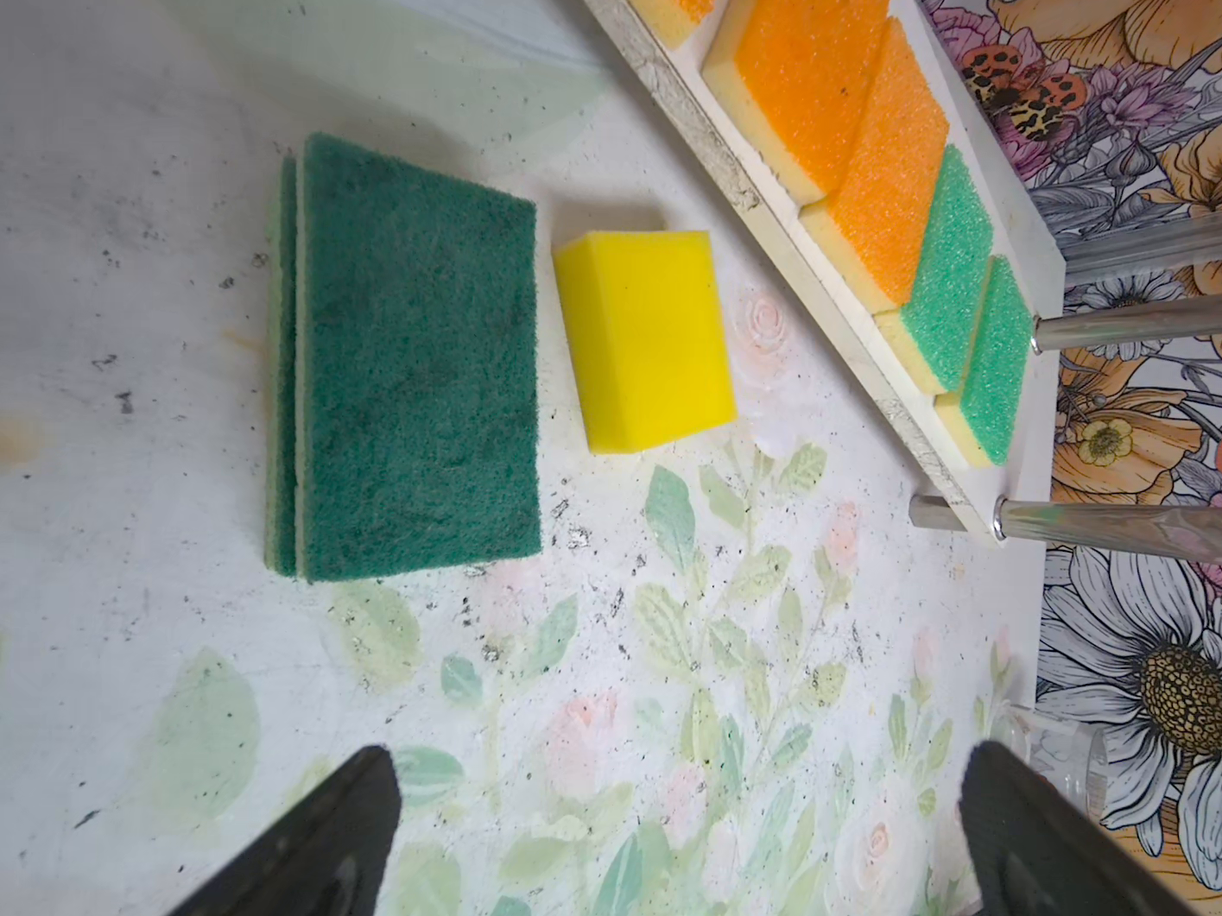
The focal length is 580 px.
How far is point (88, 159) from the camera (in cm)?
15.6
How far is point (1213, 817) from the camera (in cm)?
61.1
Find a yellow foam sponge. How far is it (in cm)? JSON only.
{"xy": [638, 280], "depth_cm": 24.6}
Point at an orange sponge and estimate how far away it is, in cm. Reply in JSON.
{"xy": [794, 49], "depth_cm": 22.8}
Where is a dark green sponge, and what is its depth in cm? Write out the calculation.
Position in the image: (414, 243)
Edge pixels: (296, 357), (534, 354)
Size in pixels = sqrt((534 - 296)^2 + (357 - 354)^2) = 238 px
Physical size: about 6.8 cm
Distance = focal length * physical size / size in pixels = 580 * 6.8 / 238 = 16.6 cm
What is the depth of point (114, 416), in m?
0.159
